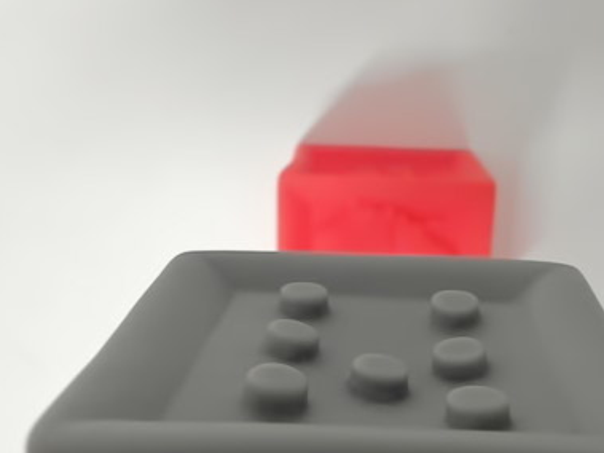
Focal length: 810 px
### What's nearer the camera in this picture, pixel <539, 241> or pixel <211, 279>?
Pixel <211, 279> is closest.

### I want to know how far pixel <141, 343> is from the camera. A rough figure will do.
About 0.09 meters from the camera.

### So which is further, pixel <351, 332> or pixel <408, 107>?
Pixel <408, 107>, I'd say.

